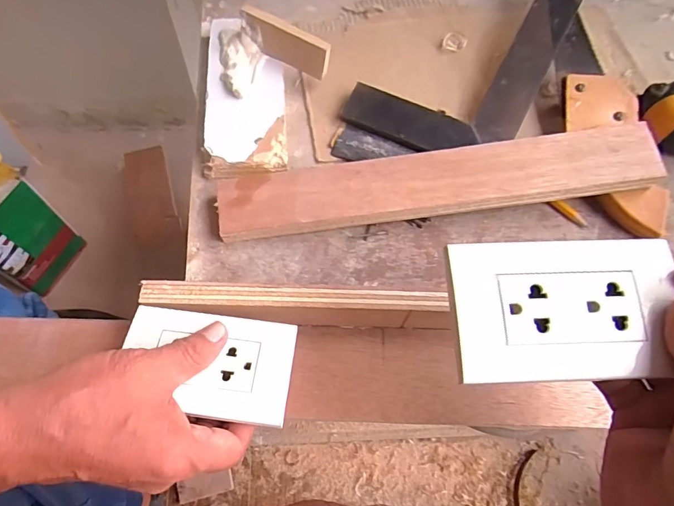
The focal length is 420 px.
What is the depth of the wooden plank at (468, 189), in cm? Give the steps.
Opposite edges: (217, 212), (659, 152)
Physical size ≈ 40.1 cm
Size in pixels = sqrt((659 - 217)^2 + (212 - 152)^2) = 446 px
Depth = focal length * physical size / size in pixels = 420 * 40.1 / 446 = 37.8 cm
